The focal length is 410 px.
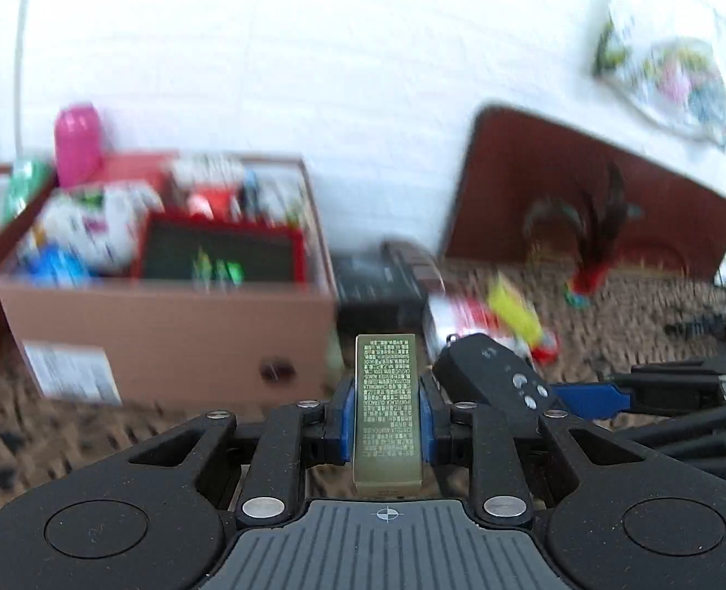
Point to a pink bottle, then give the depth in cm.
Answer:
(77, 142), 36.8 cm

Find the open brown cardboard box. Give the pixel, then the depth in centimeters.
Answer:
(170,334), 26.2 centimeters

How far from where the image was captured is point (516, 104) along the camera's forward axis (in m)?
0.521

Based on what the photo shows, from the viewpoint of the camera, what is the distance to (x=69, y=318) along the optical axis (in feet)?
0.774

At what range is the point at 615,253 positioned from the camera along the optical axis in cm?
50.9

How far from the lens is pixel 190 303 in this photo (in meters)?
0.251

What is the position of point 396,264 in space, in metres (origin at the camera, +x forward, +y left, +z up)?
(0.477, -0.039, 0.036)

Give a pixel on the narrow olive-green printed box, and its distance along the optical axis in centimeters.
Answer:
(385,400), 13.2 centimeters

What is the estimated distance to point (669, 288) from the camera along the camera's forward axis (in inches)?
27.27

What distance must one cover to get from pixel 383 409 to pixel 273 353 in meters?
0.177

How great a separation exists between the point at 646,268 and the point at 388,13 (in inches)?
28.52

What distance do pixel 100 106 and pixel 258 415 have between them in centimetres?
42.6

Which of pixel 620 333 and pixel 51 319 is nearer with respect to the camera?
pixel 51 319

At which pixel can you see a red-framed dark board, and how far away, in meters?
(219, 252), 0.325 meters

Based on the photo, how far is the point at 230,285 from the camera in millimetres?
318

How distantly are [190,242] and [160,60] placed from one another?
0.274 meters

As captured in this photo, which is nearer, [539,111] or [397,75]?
[397,75]

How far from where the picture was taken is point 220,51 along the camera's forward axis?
0.410m

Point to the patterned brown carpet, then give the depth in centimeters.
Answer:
(93,439), 25.9 centimeters

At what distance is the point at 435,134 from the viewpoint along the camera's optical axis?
1.740 feet

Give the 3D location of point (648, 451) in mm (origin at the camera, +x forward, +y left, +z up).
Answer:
(69, -62, -35)

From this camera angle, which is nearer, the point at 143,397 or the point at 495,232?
the point at 143,397
